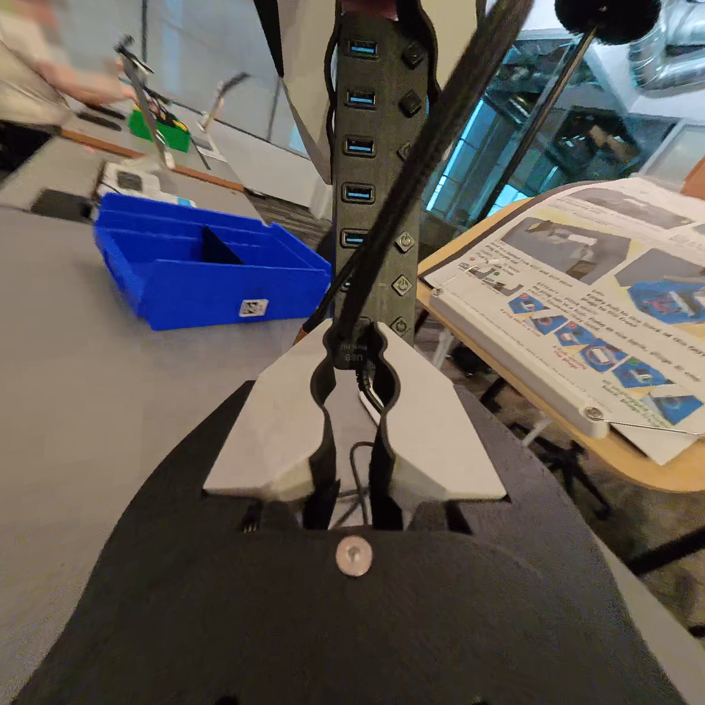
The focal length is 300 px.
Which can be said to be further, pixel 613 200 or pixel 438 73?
pixel 613 200

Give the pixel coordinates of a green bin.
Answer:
[164, 129]

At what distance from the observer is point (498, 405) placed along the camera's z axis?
2.249 metres

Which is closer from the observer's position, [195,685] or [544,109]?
[195,685]

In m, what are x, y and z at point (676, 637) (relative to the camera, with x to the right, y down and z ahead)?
(0.342, 0.300, 0.312)

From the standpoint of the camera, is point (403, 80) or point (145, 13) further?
point (145, 13)

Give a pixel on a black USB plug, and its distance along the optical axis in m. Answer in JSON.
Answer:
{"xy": [351, 356], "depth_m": 0.141}

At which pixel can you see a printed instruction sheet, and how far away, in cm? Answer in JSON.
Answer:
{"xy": [591, 304], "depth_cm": 29.9}

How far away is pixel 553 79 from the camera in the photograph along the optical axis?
125.85 inches

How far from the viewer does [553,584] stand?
1.96 inches

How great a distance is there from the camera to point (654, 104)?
2800mm

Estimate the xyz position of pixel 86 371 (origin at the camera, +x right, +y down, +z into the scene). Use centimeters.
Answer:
(-26.5, 1.9, 29.4)

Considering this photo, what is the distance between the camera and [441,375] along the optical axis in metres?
0.098

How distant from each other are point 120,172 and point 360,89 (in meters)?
1.323

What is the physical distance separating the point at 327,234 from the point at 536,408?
2183 millimetres

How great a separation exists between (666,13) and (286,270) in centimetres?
366.1

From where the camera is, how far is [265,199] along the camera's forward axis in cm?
481.0

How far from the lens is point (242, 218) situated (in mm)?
556

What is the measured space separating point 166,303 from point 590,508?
90.90 inches

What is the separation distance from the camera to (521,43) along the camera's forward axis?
10.571 ft

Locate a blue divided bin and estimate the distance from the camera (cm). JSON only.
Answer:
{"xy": [213, 282], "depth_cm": 37.4}
